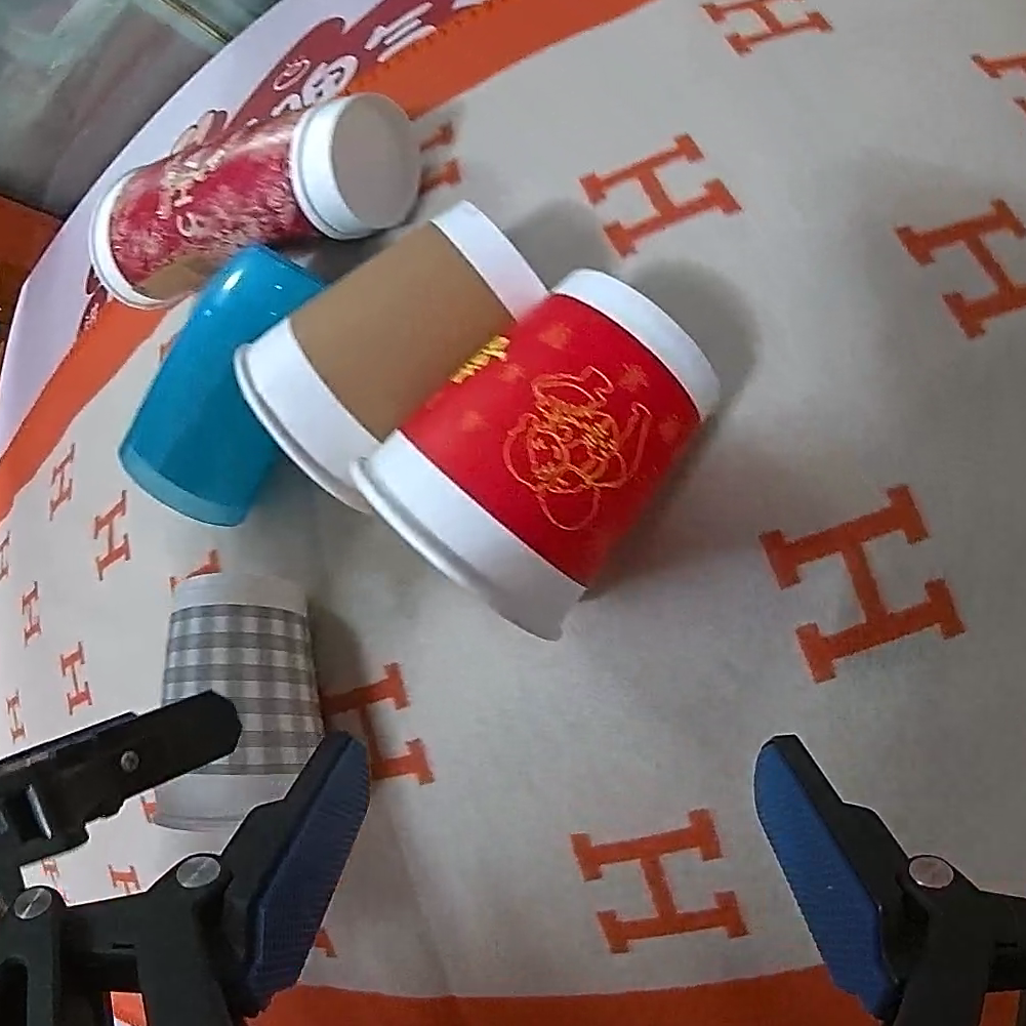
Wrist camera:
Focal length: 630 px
Operator: If this image were projected onto a thin translucent screen, which side of the blue cup at (193, 449) would the red paper cup at (518, 478) seem to be on, left or right, to someone standing behind the screen? Format: JSON
Robot: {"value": "left"}
Operator: Which of the blue cup at (193, 449) or the red paper cup at (518, 478) would come nearer the other if slid rightward in the camera's view? Format: JSON
Robot: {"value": "the blue cup"}
Operator: If a sensor reports each object's distance from the lens in meters, which reading would be lower, the blue cup at (193, 449) or the red paper cup at (518, 478)? Format: JSON
Robot: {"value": "the red paper cup"}
Operator: Is it false that the blue cup at (193, 449) is closer to the camera than the red paper cup at (518, 478)? Format: JSON
Robot: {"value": "yes"}
